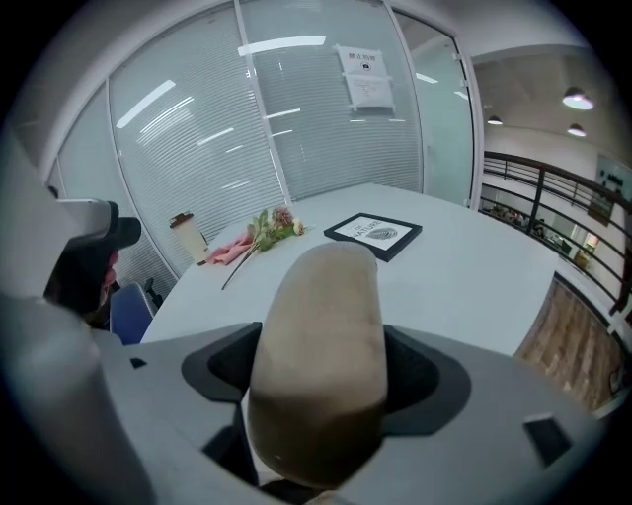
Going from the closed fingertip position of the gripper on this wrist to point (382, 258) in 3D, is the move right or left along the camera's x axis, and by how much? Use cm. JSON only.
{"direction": "right", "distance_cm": 12.6}

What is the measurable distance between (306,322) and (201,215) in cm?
107.8

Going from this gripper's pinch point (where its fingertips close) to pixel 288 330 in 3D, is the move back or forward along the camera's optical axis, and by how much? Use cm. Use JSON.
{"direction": "back", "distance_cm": 2.7}

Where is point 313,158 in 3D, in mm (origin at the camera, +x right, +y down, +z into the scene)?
(-30, -570, 807)

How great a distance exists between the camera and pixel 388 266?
9.78 inches

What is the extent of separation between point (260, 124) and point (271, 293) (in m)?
0.909

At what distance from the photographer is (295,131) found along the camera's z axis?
27.98 inches

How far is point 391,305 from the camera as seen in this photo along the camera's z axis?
185mm

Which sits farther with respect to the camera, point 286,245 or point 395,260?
point 286,245

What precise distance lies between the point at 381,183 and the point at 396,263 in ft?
3.071

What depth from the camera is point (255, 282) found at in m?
0.301

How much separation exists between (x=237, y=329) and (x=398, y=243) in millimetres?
300

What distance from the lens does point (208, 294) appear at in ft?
0.990

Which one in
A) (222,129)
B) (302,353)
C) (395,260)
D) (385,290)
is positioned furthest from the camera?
(222,129)

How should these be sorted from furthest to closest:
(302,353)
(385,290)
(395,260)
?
(395,260), (385,290), (302,353)

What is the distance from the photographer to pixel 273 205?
89.1 centimetres

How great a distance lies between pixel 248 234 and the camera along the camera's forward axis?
0.464 meters

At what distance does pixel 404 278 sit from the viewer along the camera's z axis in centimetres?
21.6

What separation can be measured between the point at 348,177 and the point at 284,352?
3.341 ft

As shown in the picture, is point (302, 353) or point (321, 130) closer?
point (302, 353)

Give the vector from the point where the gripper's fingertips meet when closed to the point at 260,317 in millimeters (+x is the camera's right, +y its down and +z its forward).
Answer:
(-87, 50, 114)

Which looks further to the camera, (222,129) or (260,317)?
(222,129)

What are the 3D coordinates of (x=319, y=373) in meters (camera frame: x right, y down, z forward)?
(0.000, 0.058, 0.061)

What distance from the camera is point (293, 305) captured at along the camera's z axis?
92mm

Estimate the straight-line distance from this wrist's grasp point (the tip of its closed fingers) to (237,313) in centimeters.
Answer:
19.7

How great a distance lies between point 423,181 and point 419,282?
3.991 ft

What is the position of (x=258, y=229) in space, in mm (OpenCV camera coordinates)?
(-164, -65, 388)
